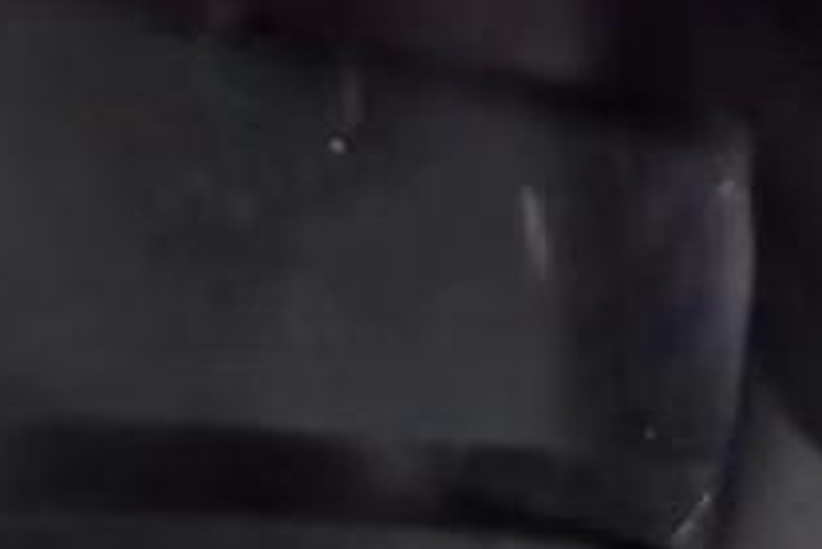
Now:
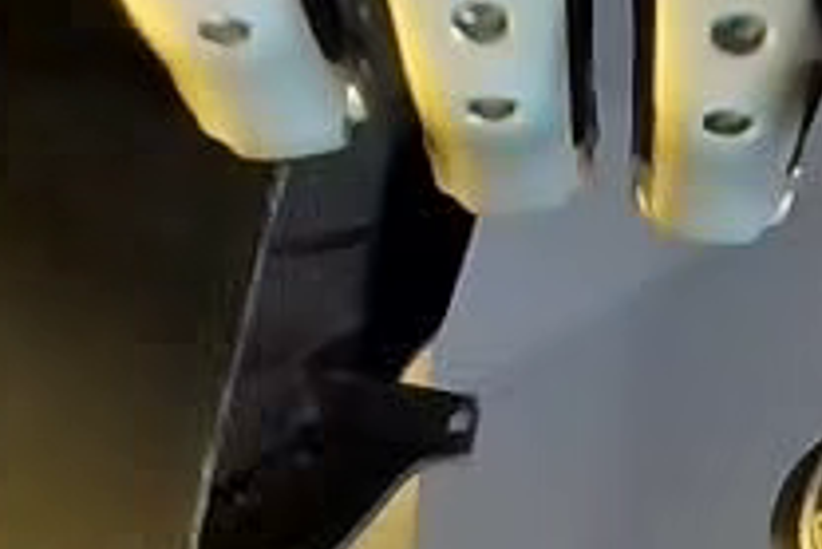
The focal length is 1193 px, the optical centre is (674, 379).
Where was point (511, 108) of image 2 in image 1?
moved
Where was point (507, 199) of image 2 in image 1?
moved
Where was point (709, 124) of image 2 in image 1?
moved
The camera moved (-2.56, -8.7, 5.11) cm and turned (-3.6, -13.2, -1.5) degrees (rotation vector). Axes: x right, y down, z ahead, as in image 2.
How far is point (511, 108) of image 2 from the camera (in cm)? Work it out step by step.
Same point in image 1: it moved, so can't triangulate
Depth ≈ 10.7 cm
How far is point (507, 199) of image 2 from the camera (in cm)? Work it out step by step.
Same point in image 1: it moved, so can't triangulate
Depth ≈ 11.7 cm
